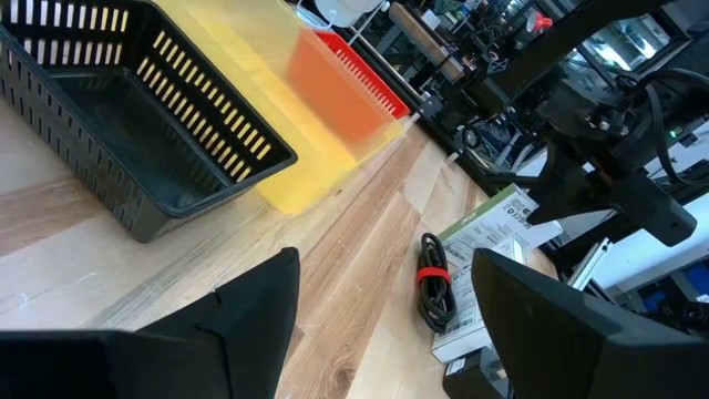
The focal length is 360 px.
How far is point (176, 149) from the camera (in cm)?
26.1
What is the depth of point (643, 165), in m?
0.305
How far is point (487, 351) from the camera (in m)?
0.287
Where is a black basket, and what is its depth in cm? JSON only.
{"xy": [134, 144], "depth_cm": 24.1}
